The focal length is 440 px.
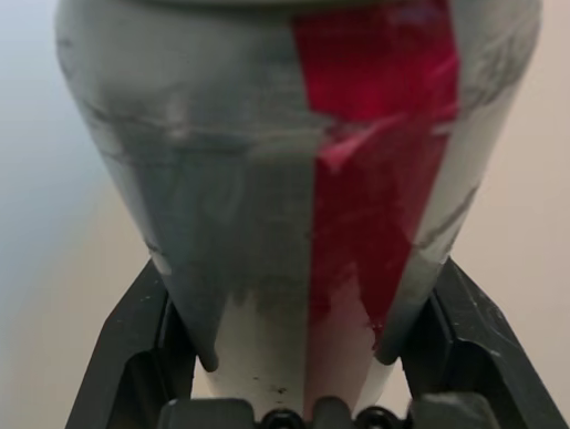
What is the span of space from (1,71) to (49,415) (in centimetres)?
31.0

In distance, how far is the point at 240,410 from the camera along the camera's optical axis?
0.200 feet

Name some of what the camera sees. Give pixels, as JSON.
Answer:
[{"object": "bottle", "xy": [304, 180]}]

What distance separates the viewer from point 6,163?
14.24 inches

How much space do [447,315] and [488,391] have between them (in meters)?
0.014

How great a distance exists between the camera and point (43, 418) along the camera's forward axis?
389mm

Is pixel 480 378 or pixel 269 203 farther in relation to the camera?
pixel 480 378

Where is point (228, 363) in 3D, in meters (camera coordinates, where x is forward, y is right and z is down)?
(0.085, -0.011, 0.029)

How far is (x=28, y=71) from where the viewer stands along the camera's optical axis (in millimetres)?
357

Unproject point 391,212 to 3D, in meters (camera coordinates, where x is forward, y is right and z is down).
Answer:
(0.059, 0.014, 0.000)

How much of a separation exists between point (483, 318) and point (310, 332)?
0.034m

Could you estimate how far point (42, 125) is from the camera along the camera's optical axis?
36.3cm

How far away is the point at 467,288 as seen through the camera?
90mm

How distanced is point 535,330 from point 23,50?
1.364ft

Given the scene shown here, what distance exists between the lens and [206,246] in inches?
2.40

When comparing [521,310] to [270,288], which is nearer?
[270,288]

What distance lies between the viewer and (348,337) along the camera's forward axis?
77 mm
